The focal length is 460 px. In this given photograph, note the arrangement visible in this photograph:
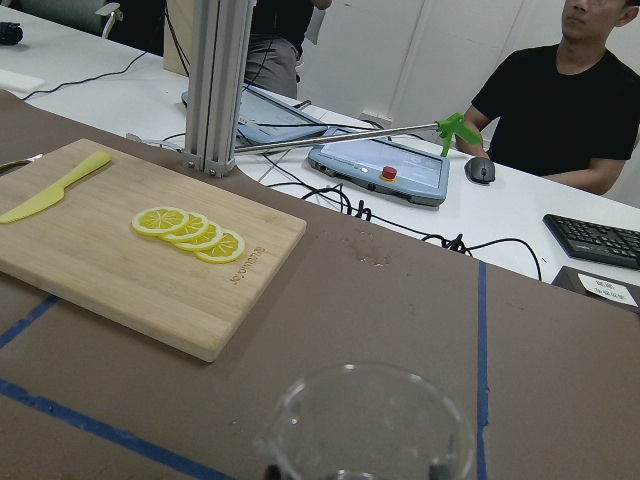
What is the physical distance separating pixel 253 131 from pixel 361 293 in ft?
1.91

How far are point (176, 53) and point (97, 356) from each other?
1057 mm

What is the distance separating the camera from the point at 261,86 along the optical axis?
1.43 metres

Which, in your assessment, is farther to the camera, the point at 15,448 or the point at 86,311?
the point at 86,311

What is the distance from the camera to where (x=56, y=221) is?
47.5cm

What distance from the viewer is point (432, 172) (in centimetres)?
101.9

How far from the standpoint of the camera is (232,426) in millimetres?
356

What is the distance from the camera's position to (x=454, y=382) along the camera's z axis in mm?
442

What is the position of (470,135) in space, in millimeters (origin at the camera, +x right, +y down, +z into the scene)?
(379, -262, 1176)

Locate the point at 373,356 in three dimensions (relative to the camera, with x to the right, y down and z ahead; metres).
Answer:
(0.050, 0.114, 0.446)

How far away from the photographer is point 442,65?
229.2 cm

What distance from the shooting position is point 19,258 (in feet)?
1.39

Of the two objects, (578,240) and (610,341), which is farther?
(578,240)

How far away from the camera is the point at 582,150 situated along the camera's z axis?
142.3 cm

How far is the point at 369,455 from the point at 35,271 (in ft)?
1.08

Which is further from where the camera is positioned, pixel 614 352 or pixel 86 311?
pixel 614 352

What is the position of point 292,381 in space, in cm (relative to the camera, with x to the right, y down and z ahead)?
(-2.5, 12.4, 40.2)

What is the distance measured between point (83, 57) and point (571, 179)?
4.691ft

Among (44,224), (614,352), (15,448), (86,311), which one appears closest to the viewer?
(15,448)

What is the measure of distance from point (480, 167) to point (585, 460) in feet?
2.70

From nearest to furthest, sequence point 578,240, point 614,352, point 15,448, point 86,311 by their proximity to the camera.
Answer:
point 15,448, point 86,311, point 614,352, point 578,240

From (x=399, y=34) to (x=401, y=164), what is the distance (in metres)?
1.52

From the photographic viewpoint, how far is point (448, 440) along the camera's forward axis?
38.6cm
